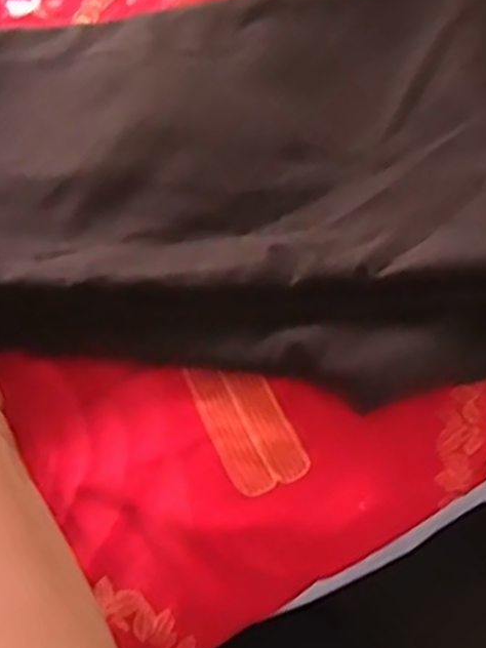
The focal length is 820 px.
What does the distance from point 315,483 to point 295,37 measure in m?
0.30

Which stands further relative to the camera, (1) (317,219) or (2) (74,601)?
(1) (317,219)

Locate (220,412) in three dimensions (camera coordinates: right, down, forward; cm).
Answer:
(-1.2, 5.1, 48.2)

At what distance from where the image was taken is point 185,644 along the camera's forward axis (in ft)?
1.50

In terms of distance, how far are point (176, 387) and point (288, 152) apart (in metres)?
0.17

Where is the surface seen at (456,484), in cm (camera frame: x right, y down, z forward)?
(12.6, 9.4, 48.2)

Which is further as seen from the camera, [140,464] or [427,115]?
[427,115]

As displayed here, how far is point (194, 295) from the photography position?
18.83 inches

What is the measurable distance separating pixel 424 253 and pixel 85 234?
20.9 cm

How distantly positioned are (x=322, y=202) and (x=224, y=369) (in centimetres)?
12.7

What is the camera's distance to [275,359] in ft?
1.57

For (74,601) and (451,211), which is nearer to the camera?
(74,601)

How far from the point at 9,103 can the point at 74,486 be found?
272 millimetres

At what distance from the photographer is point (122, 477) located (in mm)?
471

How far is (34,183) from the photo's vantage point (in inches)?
21.06

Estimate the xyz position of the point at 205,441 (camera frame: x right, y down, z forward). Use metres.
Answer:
(-0.021, 0.067, 0.476)

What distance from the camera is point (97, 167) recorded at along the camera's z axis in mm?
535

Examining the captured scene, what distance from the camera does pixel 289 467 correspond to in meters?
0.47

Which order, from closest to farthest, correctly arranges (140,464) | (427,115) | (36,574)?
(36,574) → (140,464) → (427,115)

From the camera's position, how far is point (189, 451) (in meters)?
0.47

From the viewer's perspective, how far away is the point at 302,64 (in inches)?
21.37

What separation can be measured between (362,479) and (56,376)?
19.5 centimetres

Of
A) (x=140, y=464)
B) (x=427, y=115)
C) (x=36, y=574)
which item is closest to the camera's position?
(x=36, y=574)
